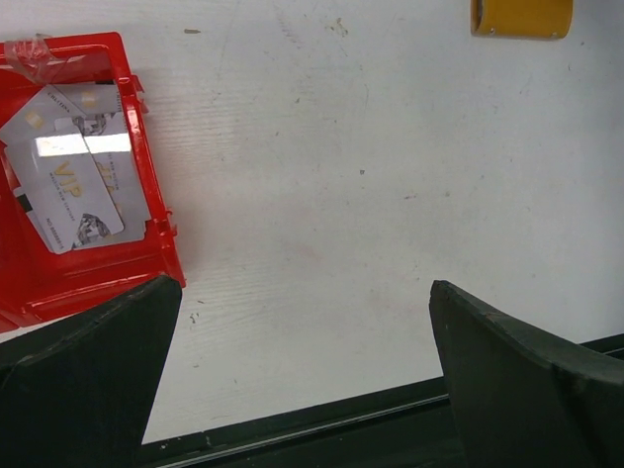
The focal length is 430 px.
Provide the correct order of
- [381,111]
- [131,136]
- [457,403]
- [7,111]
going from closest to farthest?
1. [457,403]
2. [131,136]
3. [7,111]
4. [381,111]

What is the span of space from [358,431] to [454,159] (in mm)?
292

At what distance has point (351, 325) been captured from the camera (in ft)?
1.37

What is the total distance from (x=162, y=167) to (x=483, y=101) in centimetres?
31.1

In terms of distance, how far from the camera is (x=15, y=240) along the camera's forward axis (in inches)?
12.10

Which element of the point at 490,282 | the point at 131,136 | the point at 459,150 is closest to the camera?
the point at 131,136

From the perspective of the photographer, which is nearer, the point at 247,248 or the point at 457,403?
the point at 457,403

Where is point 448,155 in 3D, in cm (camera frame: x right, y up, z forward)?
(13.5, 7.7, 42.1)

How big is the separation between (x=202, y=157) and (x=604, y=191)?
44.1 centimetres

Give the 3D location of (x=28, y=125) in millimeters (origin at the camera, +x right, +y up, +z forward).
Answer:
(-208, 80, 313)

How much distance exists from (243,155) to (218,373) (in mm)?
197

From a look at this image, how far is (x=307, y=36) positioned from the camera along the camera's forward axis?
370 millimetres

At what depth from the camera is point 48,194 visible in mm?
321

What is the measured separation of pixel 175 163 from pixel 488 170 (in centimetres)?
30.3

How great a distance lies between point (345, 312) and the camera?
414mm

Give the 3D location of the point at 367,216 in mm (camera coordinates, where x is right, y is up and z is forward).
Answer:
(53, 17, 407)

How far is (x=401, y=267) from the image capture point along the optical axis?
0.42 meters

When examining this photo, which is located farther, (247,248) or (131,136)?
(247,248)

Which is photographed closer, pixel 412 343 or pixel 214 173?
pixel 214 173

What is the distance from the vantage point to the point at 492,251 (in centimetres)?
44.9

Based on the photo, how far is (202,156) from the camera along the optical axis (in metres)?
0.36

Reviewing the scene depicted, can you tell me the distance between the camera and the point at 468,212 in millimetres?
435

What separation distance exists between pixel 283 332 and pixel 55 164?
233mm
